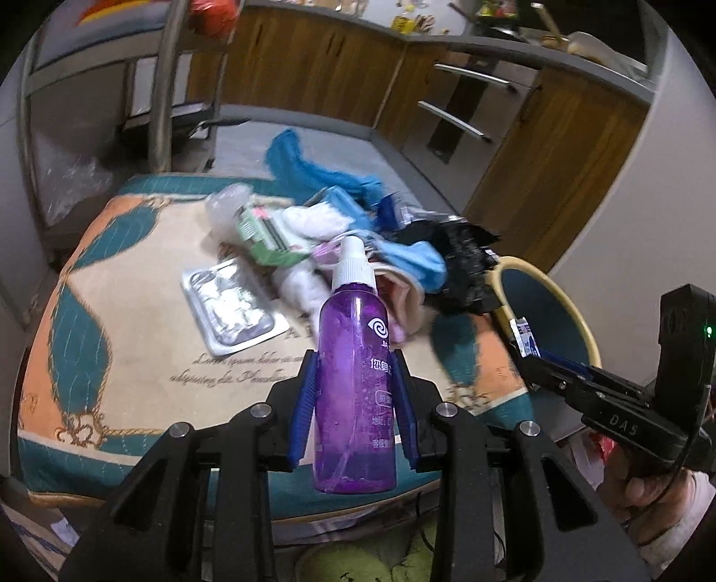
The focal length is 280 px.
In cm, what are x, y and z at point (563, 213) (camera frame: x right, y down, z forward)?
(50.1, -19.3, 50.2)

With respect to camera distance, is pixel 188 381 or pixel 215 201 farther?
pixel 215 201

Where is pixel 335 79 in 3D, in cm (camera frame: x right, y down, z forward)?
(-11.4, -125.5, 125.6)

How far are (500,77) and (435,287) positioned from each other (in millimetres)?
900

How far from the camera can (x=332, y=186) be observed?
0.331 meters

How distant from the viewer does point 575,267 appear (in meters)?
0.399

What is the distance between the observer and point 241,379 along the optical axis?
184 mm

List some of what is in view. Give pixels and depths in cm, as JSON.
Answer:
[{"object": "patterned table cover", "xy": [134, 358], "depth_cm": 15.8}, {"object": "purple spray bottle", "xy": [355, 380], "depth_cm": 9.8}, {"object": "silver blister pack", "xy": [232, 309], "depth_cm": 21.4}, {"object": "bin", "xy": [546, 309], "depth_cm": 41.9}, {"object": "green box", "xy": [264, 237], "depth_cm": 21.0}]

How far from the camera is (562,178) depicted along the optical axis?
490mm

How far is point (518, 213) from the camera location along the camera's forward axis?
0.636 metres

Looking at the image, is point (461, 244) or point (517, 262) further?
point (517, 262)

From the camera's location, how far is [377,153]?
146.9 cm

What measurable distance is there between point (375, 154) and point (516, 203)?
1.027m

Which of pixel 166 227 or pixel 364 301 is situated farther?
pixel 166 227

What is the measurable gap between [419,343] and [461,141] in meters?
0.893

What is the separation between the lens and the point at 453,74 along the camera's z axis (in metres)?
0.826

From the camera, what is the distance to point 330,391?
99 mm

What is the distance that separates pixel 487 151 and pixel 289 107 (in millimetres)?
1211
